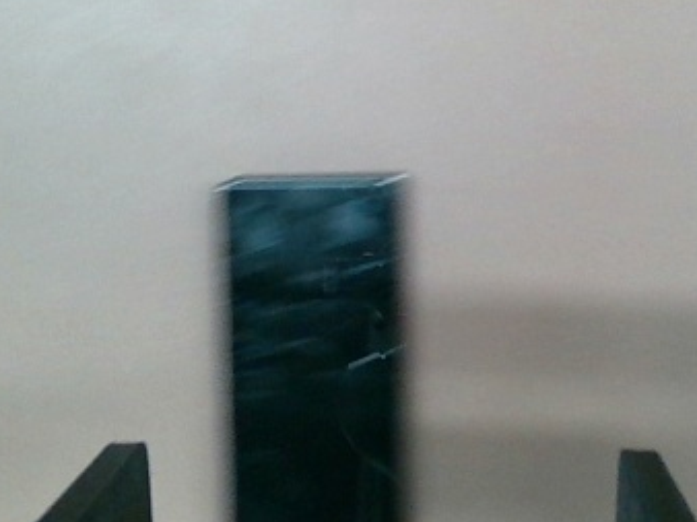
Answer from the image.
what sideways move puts the gripper in line with the slim black phone at (x=316, y=384)? Measure in inches.
Answer: left by 1.6
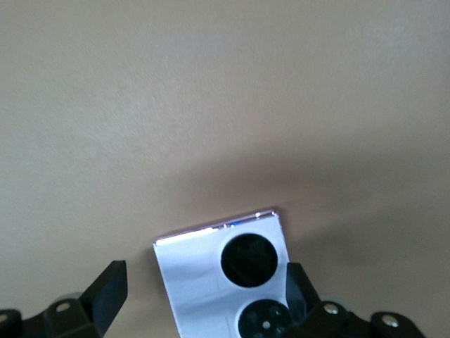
what sideways move puts the gripper in line with the lavender-white phone at (x=223, y=272)? Measure in inches.
Answer: right by 0.3
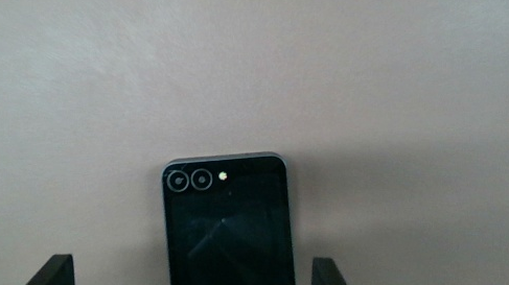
what sideways move puts the gripper in line with the small black flip phone at (x=228, y=229)? Measure in inches.
Answer: right by 0.6
